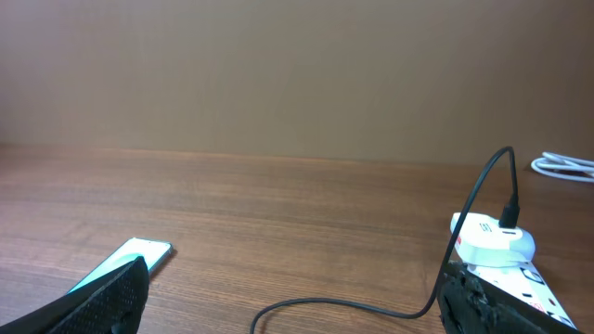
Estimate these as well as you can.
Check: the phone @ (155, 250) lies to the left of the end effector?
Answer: Yes
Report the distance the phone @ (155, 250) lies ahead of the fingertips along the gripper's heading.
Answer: 22.9 cm
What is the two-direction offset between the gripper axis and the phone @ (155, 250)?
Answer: Left 17.8 cm, down 18.4 cm
